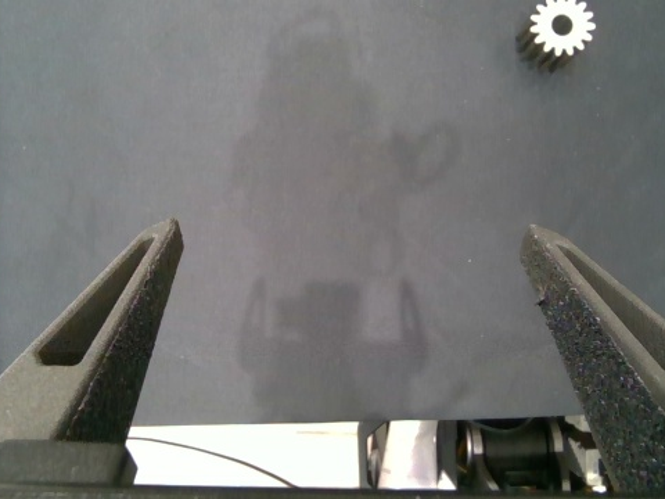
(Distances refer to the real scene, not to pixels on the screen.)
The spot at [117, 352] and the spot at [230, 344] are 9.8 inches apart.
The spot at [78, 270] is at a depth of 12.7 inches.
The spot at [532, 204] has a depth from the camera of 12.9 inches.
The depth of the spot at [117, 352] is 3.2 inches.
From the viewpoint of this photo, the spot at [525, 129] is 13.0 inches away.
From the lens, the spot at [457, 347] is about 12.8 inches away.
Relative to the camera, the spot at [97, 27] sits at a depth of 13.0 inches.
